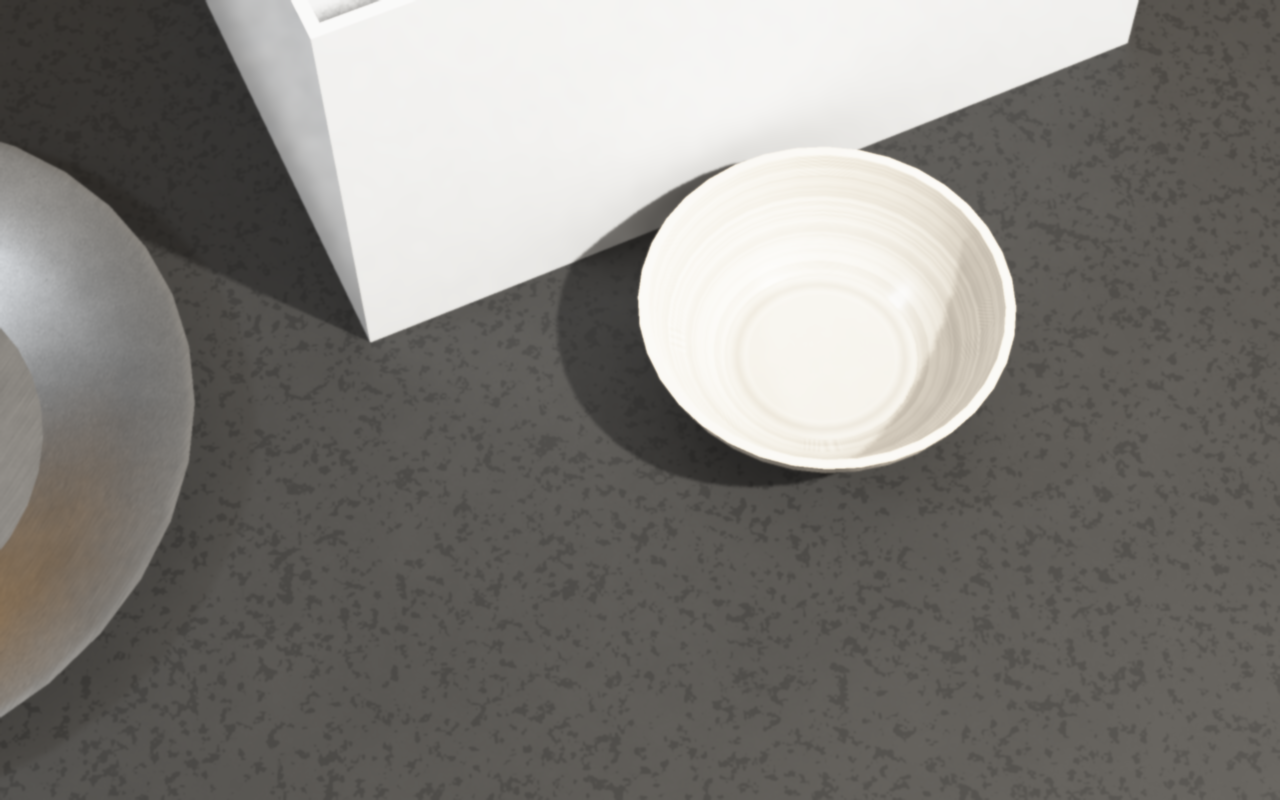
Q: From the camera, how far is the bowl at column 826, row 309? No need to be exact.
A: about 88cm
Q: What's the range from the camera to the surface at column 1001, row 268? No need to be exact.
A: about 84cm
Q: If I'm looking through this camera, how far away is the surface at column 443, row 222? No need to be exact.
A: about 84cm
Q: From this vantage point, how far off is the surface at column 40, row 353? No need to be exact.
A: about 87cm
